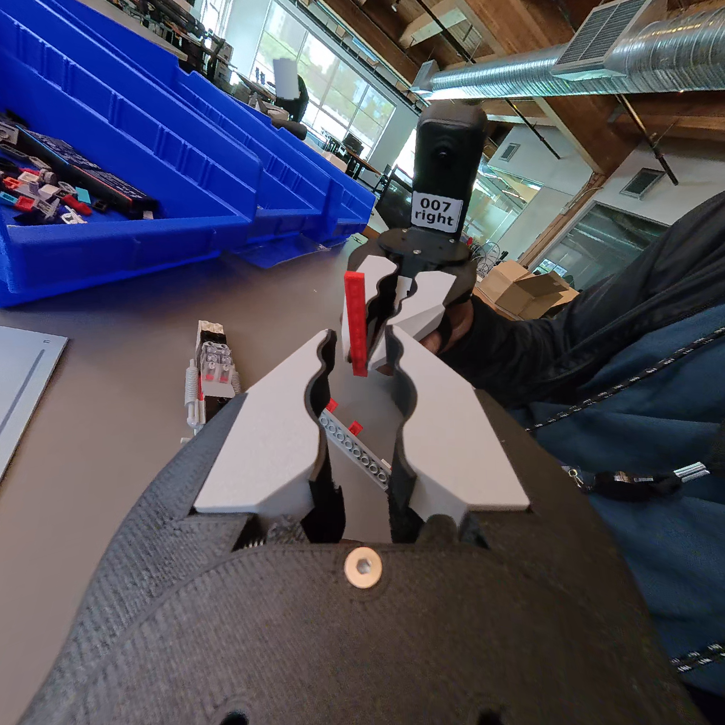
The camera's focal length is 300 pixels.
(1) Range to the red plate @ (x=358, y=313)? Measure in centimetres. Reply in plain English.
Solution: In this image, the depth of the red plate @ (x=358, y=313) is roughly 13.3 centimetres.
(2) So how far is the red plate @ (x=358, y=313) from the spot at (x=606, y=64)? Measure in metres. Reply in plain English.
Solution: The actual distance between the red plate @ (x=358, y=313) and the spot at (x=606, y=64) is close to 3.887 metres.
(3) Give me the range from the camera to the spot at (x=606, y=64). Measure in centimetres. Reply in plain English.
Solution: From the viewpoint of this photo, the spot at (x=606, y=64) is 246.6 centimetres away.
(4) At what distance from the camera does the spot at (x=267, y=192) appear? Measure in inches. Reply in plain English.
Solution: The estimated depth of the spot at (x=267, y=192) from the camera is 19.1 inches.
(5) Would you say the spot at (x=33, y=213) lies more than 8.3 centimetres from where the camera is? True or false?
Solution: True.
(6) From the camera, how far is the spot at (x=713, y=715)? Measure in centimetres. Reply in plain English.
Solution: Looking through the camera, the spot at (x=713, y=715) is about 19.2 centimetres away.
